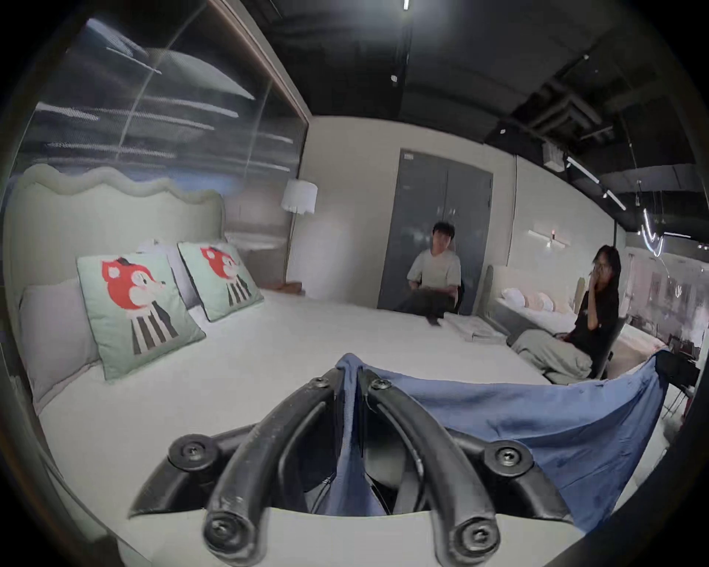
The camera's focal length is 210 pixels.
Query: Could you work out the distance between the spot at pixel 530,219 and the spot at pixel 361,116, in cm? Digits only.
Result: 305
Query: Camera-to-spot at pixel 341,271 range, in cm? Digits only.
Result: 289
Query: From this vantage point, how far off is the spot at pixel 394,217, in cm? Digits only.
Result: 273
Query: How far is the spot at pixel 361,116 from where the picture was taken, in cm? Digits only.
Result: 247
Query: depth from camera for the spot at pixel 198,234
Give it in cm. Digits only.
Result: 109
Query: Give an estimate of the distance between the spot at pixel 531,322 and the spot at pixel 198,234. Give it in cm. Digits only.
Result: 295
